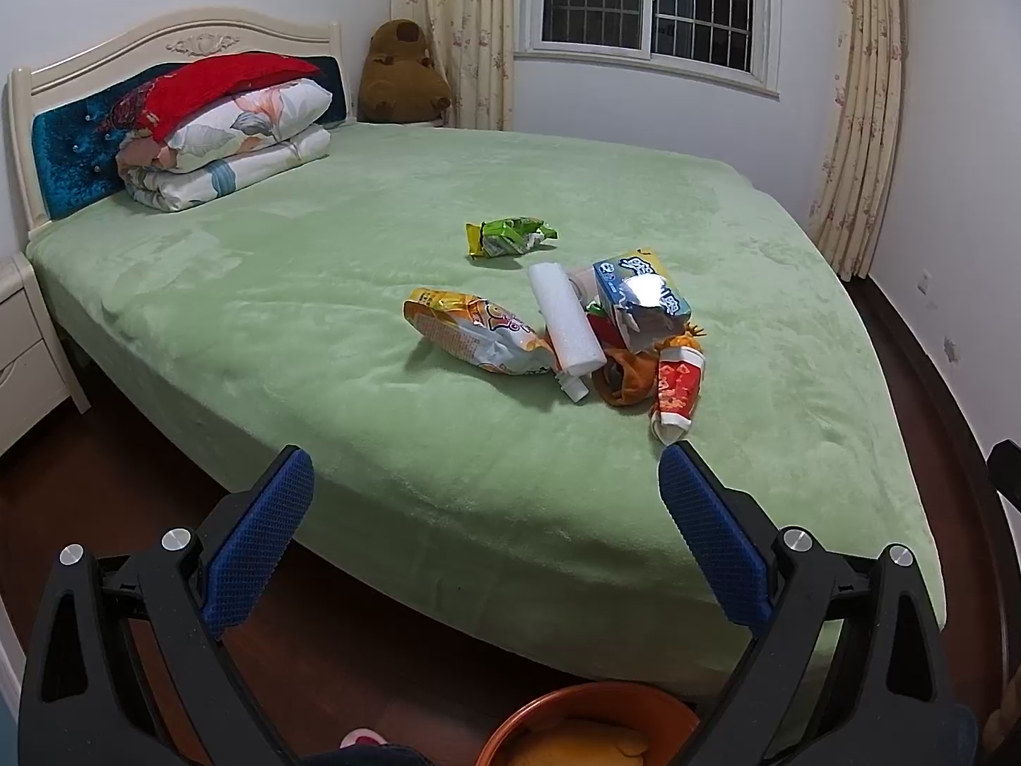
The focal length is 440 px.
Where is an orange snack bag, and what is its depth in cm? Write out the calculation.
Position in the image: (479, 335)
Edges: (409, 297), (556, 371)
Size in the image = √((556 − 409)² + (371 − 297)²) = 165 px
Actual size ≈ 13.4 cm
Distance = focal length × actual size ÷ size in the image = 440 × 13.4 ÷ 165 = 35.7 cm
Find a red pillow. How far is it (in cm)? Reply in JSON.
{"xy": [222, 81], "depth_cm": 91.5}
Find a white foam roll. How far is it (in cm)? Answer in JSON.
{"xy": [564, 319], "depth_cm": 34.7}
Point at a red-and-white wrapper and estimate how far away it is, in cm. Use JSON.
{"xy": [677, 391], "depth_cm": 28.2}
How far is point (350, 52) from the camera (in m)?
2.013
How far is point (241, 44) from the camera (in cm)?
136.0
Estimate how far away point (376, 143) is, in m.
1.540
